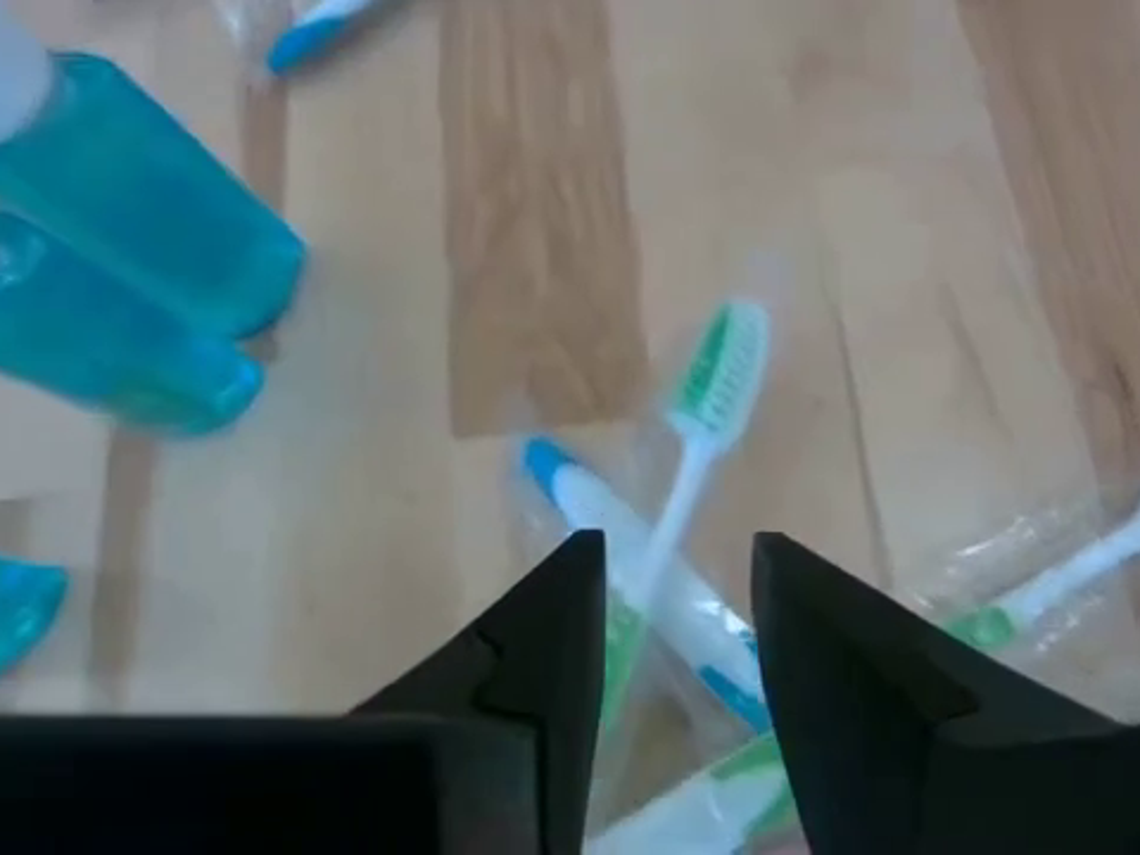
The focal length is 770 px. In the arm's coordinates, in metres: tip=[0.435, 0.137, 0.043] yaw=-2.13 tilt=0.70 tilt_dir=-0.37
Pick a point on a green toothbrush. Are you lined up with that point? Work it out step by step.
Green toothbrush: pixel (694, 440)
Spot straight below the gripper: (696, 598)
Offset right in the picture ~ 0.000 m
Offset up in the picture ~ 0.033 m
Picture right, in the arm's axes = (cos(yaw), sin(yaw)) = (cos(-2.13), sin(-2.13)) = (-0.531, -0.848)
Picture up, in the arm's axes = (-sin(yaw), cos(yaw)) = (0.848, -0.531)
Move = offset right * picture right + offset up * picture up = 0.000 * (-0.531, -0.848) + 0.033 * (0.848, -0.531) = (0.028, -0.018) m
New position = tip + move = (0.435, 0.137) + (0.028, -0.018) = (0.463, 0.119) m
Distance to move = sqrt(0.028**2 + (-0.018)**2) = 0.033 m
Lined up (within 0.02 m)? 0.033 >= 0.02, so no
